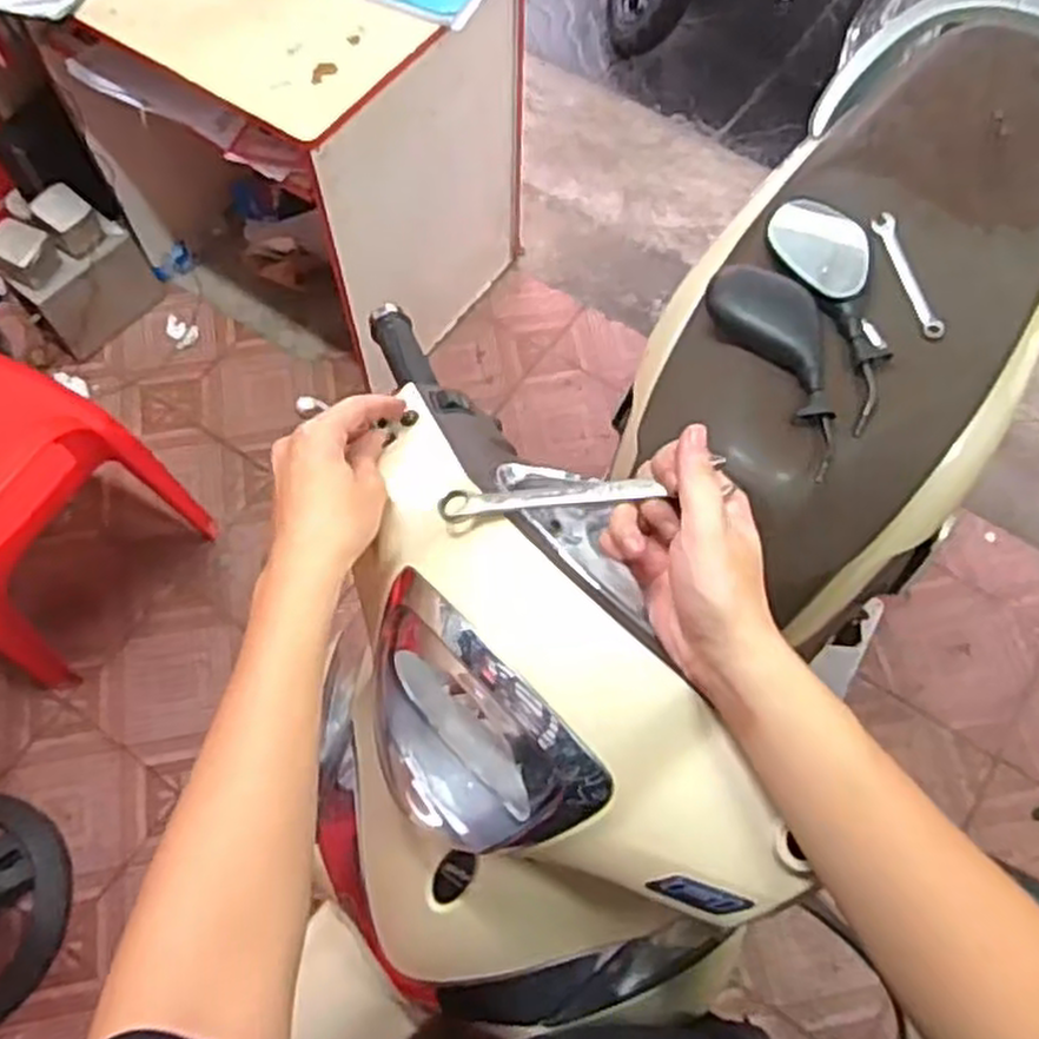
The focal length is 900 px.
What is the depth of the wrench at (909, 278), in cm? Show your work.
Edge pixels: (879, 216), (939, 341)
Actual size parallel to the image plane: about 15.2 cm
Size in pixels = sqrt((939 - 879)^2 + (341 - 216)^2) = 139 px
Distance = focal length * actual size / size in pixels = 900 * 15.2 / 139 = 98.4 cm
